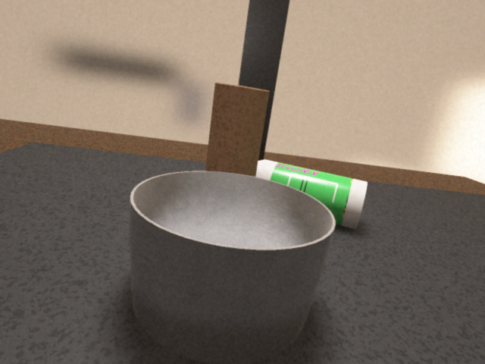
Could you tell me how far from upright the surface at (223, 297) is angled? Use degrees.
approx. 2 deg
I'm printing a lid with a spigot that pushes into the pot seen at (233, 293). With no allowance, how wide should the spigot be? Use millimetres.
approx. 114 mm
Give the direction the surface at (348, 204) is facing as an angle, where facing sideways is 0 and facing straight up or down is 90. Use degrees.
approx. 12 deg
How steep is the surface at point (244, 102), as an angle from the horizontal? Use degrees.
approx. 90 deg
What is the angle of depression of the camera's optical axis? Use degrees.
approx. 16 deg
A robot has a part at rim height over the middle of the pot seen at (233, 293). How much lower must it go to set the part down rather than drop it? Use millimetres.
approx. 61 mm
